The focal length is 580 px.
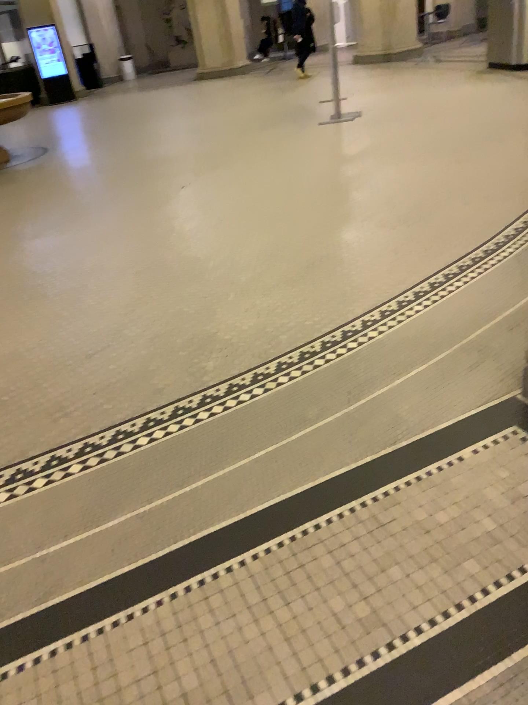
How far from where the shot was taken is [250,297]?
3.12 metres

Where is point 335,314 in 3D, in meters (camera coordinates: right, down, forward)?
(0.35, -0.15, 2.82)

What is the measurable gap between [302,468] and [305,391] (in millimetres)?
435

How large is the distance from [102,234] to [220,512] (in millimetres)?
3256

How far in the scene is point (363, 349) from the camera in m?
2.49

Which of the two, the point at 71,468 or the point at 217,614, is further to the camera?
the point at 71,468

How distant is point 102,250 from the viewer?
4.19 m

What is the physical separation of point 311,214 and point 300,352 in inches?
75.2

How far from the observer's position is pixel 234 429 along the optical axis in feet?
7.08

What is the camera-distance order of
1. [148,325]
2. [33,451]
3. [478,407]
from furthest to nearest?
[148,325] → [33,451] → [478,407]

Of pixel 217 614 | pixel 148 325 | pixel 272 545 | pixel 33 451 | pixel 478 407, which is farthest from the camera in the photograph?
pixel 148 325

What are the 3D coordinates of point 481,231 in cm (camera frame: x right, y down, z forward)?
(130, -68, 347)

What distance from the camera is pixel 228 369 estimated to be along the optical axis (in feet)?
8.26

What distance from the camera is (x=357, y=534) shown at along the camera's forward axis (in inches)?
64.7

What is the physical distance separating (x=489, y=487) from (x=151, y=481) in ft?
3.52

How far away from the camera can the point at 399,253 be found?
3.37 m

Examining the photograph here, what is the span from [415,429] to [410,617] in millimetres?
724

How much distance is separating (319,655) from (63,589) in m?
0.74

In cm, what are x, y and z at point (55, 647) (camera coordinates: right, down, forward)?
(-52, 76, 146)

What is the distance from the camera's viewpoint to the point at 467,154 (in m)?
4.95

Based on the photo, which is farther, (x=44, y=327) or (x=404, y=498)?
(x=44, y=327)

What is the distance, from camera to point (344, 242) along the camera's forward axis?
3633 mm

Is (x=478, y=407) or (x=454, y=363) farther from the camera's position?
(x=454, y=363)
